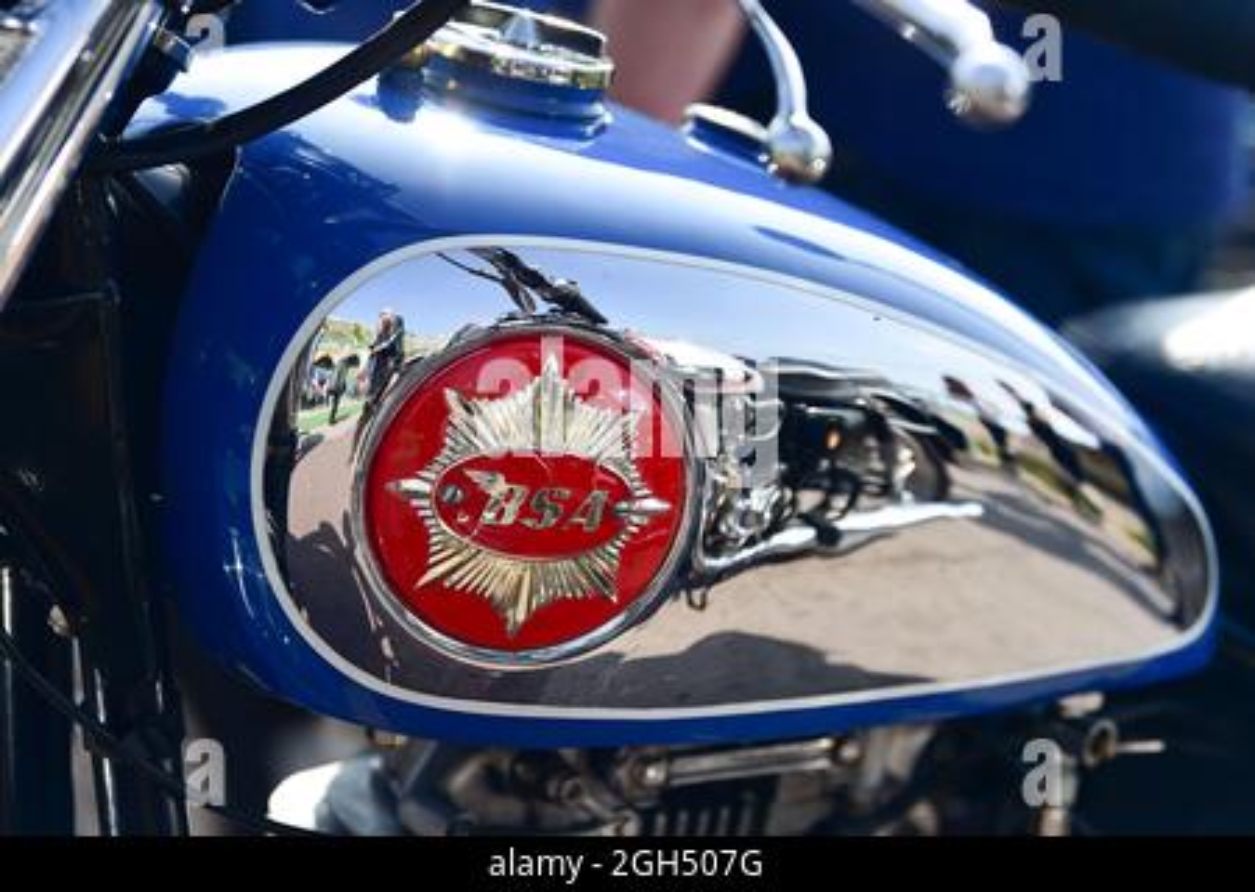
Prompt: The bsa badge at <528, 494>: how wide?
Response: It's about 12.7 cm across.

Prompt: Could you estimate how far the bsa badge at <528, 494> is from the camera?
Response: The bsa badge at <528, 494> sits about 95.8 cm away.

